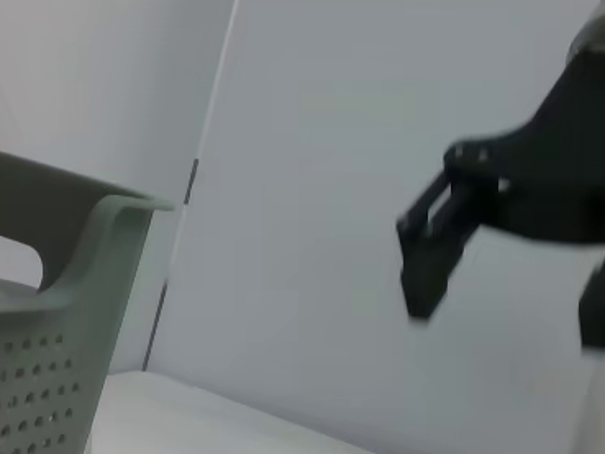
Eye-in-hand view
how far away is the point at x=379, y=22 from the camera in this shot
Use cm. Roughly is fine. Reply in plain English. The photo places the point at x=379, y=22 at a depth of 88 centimetres.
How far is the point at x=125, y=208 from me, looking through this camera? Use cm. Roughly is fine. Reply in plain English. The point at x=125, y=208 sits 35 centimetres from the camera.
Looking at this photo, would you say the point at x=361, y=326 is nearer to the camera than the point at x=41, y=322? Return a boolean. false
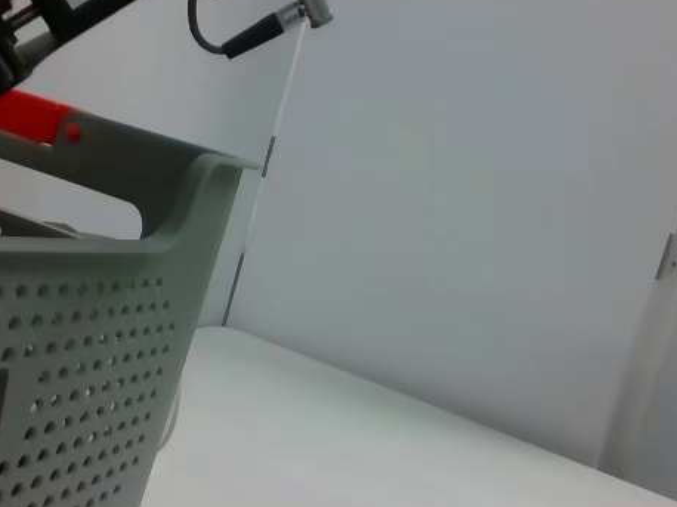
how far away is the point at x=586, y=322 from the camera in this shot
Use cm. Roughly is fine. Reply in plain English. The photo places the point at x=586, y=322 at a depth of 85 centimetres.
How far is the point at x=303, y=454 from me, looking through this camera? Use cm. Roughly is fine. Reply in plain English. The point at x=303, y=454 sits 64 centimetres from the camera.
